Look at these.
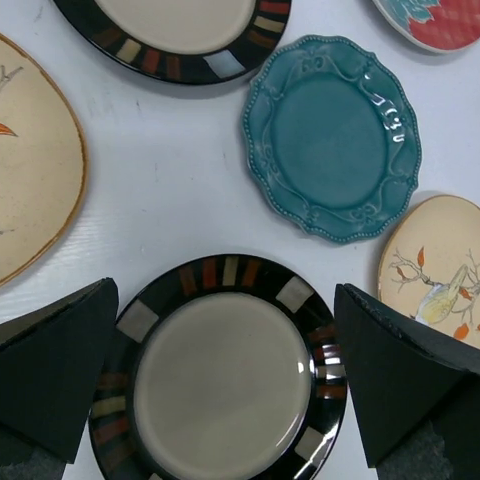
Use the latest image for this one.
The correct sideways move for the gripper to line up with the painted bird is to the right.
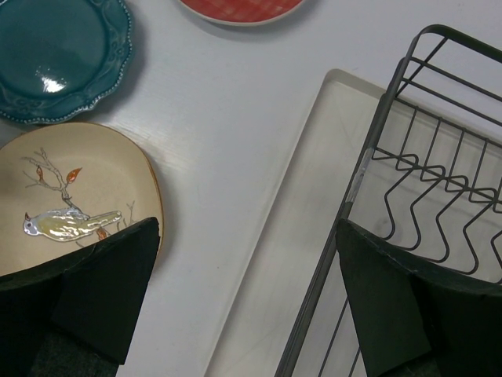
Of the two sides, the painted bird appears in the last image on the left.
